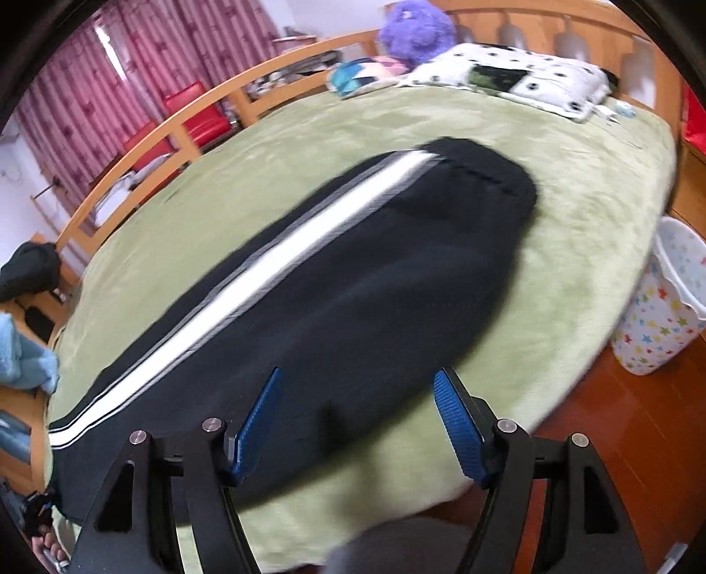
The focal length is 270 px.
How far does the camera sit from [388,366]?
170 millimetres

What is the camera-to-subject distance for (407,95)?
24.52 inches

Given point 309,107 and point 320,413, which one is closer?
point 320,413

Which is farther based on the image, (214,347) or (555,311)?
(214,347)

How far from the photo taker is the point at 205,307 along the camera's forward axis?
0.867ft

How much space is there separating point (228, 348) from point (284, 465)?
0.409 feet

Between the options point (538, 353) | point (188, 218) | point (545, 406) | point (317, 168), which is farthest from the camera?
point (188, 218)

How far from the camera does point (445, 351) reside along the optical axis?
6.75 inches

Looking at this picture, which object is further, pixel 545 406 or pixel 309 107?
pixel 309 107

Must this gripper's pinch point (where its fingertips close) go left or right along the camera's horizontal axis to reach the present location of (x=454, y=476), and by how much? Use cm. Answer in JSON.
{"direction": "right", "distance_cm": 5.8}

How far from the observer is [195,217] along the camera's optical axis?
1.686 feet

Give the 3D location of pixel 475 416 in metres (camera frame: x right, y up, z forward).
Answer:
(0.038, -0.038, 0.078)

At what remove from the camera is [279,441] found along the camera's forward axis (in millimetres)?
159

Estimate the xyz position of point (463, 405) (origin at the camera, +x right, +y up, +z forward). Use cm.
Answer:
(3.6, -3.6, 8.4)

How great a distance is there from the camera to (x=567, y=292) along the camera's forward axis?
0.176m

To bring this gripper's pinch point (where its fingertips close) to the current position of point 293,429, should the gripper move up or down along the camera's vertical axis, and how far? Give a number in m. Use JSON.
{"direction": "down", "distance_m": 0.048}

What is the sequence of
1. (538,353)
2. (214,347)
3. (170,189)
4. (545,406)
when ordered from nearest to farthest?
(545,406)
(538,353)
(214,347)
(170,189)

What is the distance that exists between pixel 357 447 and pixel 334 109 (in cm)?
88.4

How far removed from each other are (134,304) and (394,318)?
512mm

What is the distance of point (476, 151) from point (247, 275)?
0.885 ft

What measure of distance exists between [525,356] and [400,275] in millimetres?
110

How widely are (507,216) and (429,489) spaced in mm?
212

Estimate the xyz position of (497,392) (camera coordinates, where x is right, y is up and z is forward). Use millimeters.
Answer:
(92, -61, 157)

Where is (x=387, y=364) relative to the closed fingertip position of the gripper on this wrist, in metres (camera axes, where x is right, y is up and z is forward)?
(0.018, -0.004, 0.042)

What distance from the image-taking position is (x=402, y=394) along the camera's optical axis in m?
0.165

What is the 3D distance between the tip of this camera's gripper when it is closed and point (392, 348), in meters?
0.051

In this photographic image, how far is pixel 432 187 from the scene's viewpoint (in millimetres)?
233
